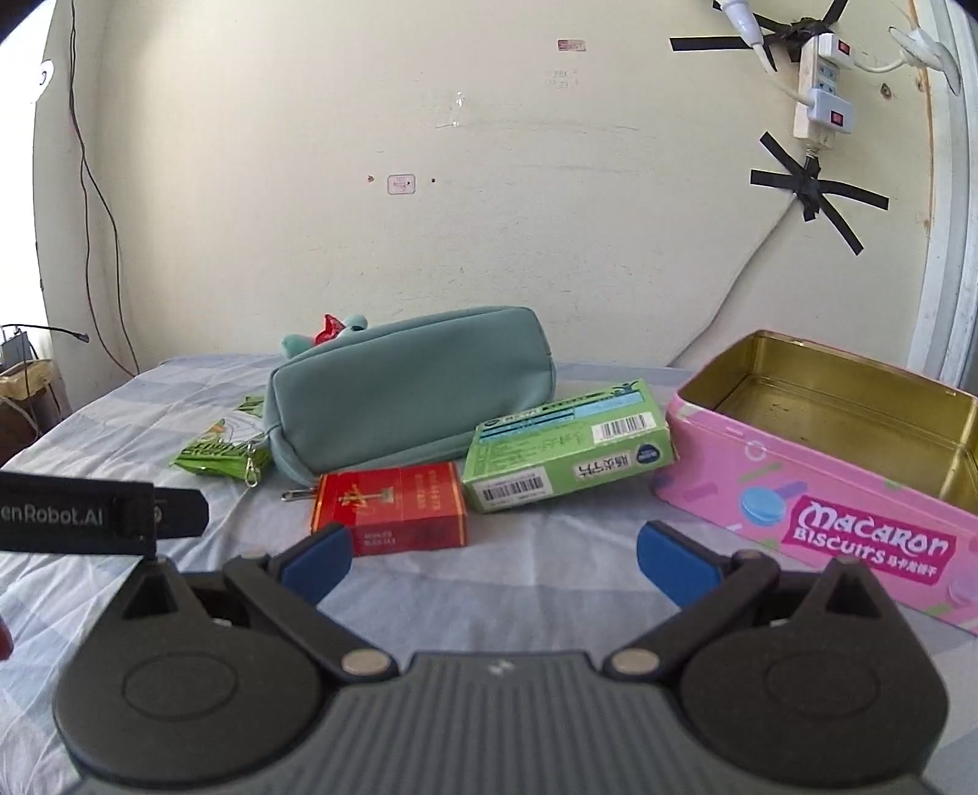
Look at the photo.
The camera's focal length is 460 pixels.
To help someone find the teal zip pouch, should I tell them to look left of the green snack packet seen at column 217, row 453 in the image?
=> no
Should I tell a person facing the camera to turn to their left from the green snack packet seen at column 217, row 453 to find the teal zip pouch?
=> yes
